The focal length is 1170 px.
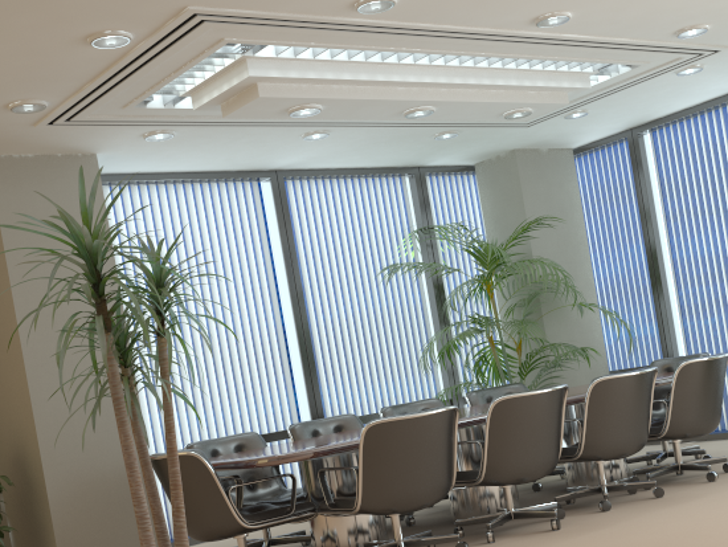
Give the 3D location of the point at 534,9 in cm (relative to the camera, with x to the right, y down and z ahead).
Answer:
(100, -153, 697)

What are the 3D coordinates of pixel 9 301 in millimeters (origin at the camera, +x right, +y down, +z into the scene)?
(-2457, 205, 8306)

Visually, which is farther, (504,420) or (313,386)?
(313,386)

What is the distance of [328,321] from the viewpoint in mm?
10658

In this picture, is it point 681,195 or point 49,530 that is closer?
point 49,530

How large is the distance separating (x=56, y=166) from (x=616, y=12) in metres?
4.06

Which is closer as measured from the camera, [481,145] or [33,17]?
[33,17]

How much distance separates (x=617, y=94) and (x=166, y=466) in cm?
507

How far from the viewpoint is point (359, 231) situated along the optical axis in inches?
435

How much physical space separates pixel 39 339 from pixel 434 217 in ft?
14.9

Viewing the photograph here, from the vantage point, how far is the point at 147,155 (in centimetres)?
913

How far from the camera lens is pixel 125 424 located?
4.55 meters

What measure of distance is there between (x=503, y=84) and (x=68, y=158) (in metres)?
3.16

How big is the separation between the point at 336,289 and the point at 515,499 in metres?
3.44

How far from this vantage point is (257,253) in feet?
33.9

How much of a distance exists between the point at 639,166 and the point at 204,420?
4.76 m

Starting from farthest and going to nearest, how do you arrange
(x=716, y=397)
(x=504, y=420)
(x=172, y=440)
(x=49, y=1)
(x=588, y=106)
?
(x=588, y=106) > (x=716, y=397) > (x=504, y=420) > (x=49, y=1) > (x=172, y=440)

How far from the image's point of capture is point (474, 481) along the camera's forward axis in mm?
6878

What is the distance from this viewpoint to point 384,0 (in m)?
6.33

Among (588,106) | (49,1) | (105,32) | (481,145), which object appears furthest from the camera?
(481,145)

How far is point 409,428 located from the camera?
6302mm

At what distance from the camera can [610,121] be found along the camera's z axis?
1070cm

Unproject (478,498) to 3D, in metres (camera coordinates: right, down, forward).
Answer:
(0.78, 1.52, 7.79)
